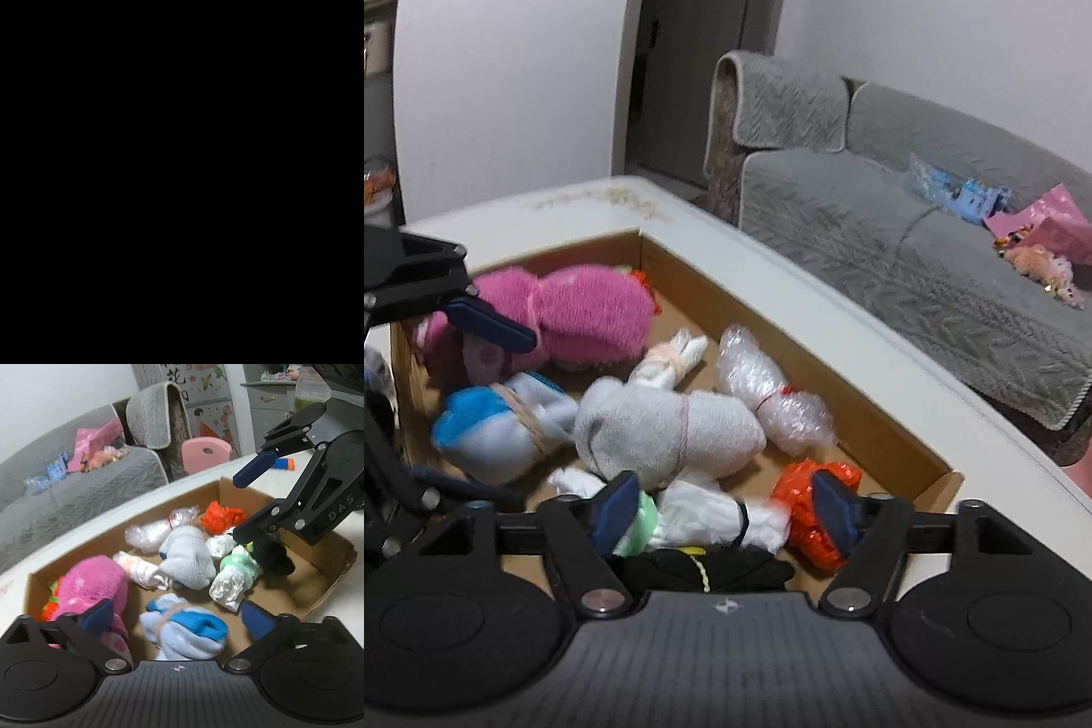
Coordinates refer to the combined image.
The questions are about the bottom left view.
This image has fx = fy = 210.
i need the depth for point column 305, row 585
18.6 cm.
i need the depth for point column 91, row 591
15.9 cm.
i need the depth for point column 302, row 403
36.3 cm.
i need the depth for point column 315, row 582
18.5 cm.
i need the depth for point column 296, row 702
3.5 cm.
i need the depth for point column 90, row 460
102.6 cm.
